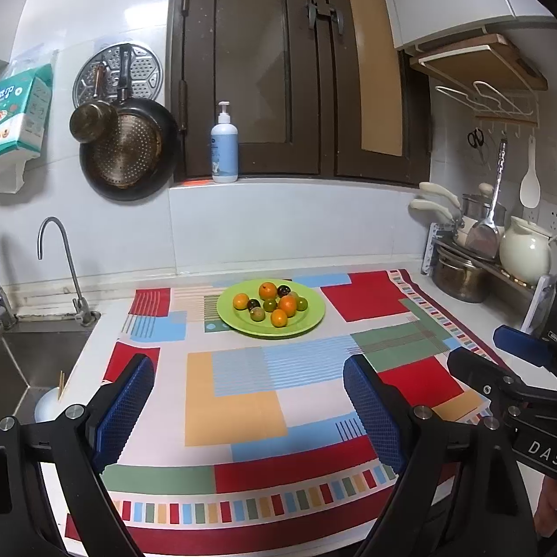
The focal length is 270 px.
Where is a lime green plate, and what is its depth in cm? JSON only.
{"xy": [306, 320], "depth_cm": 50.3}
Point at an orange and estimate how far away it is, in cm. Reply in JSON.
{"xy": [279, 320], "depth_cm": 48.4}
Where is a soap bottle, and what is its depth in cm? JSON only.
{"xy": [223, 135], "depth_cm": 50.9}
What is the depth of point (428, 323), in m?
0.486
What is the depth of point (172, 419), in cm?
31.3
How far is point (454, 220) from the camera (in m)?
0.571
